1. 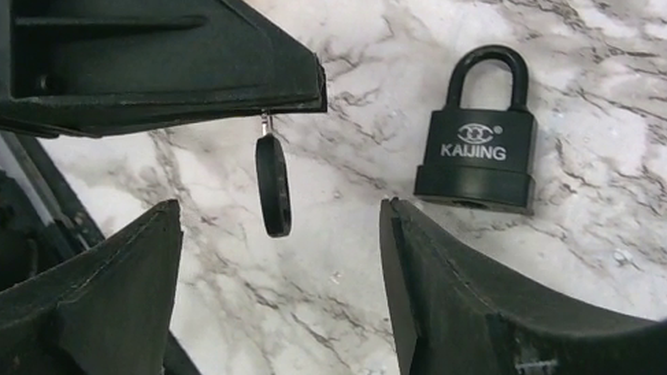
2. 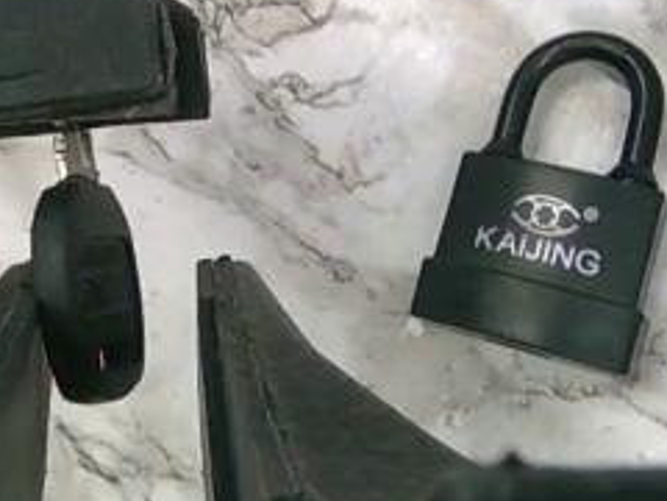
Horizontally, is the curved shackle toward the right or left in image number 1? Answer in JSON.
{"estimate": "right"}
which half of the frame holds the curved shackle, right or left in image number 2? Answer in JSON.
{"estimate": "right"}
